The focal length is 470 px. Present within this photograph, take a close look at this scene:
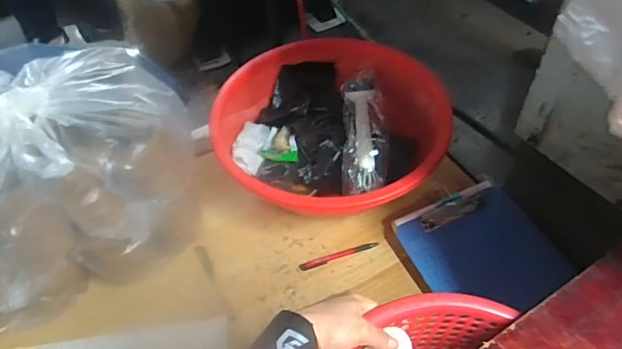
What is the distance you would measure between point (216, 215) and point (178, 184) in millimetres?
172

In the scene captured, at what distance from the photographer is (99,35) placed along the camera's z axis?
2.60m

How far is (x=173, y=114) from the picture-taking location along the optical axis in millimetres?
724

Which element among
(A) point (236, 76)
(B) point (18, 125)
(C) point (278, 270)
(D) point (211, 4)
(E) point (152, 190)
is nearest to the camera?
(B) point (18, 125)

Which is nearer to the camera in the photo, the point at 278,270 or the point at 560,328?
the point at 560,328

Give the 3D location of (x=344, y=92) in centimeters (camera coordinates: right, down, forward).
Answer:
(6.4, -15.9, 91.3)

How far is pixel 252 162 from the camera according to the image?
0.88 meters

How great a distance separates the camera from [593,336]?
464mm

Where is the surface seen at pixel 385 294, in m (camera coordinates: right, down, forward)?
(0.119, 0.192, 0.751)

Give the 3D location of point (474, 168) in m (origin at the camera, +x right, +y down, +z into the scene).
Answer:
(0.768, -0.028, 2.200)

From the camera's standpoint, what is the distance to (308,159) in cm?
85.9

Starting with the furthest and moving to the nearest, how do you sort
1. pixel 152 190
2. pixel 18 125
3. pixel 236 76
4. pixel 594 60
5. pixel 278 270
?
pixel 236 76 → pixel 278 270 → pixel 152 190 → pixel 18 125 → pixel 594 60

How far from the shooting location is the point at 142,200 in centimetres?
69.1

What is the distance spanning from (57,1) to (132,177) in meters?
2.05

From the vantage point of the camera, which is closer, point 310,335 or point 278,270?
point 310,335

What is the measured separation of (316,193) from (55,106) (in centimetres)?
43.0

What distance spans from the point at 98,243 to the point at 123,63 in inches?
11.43

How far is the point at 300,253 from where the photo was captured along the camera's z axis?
80.7cm

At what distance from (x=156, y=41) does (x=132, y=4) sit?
20.0 cm

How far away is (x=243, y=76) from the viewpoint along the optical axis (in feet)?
2.99

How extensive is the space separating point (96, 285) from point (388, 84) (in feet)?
2.13

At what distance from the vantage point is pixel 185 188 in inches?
28.92
